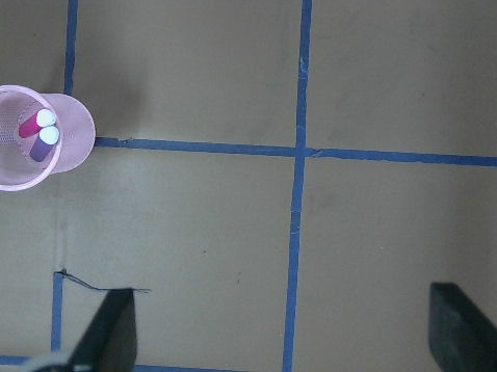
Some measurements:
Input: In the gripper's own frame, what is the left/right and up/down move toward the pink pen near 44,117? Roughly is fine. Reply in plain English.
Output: 17 centimeters left and 4 centimeters up in the tool frame.
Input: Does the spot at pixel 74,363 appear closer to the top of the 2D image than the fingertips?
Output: No.
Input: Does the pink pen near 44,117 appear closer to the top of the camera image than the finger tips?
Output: Yes.
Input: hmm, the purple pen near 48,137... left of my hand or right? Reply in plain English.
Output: Left!
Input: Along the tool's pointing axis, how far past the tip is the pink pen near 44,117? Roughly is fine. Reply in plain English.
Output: Estimated 24 centimeters.
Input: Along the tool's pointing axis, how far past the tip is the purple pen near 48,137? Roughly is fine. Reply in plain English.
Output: Roughly 23 centimeters.
